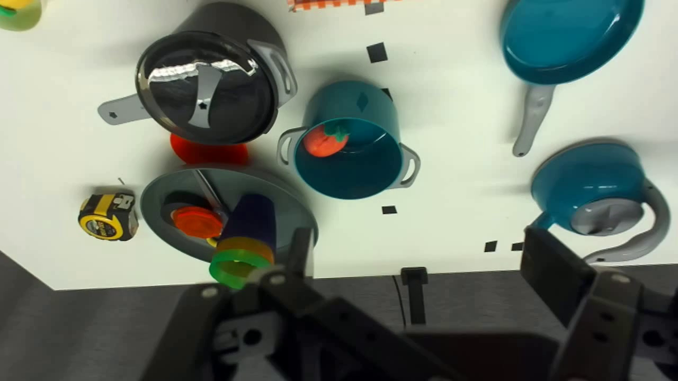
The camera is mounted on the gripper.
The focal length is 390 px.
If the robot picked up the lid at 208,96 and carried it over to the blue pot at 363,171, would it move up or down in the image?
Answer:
Down.
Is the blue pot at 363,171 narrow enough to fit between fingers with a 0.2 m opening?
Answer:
Yes.
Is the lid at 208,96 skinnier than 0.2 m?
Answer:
Yes.
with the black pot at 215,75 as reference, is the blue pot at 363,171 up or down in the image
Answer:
Down.
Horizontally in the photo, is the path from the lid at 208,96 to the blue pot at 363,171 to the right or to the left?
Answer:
Right.
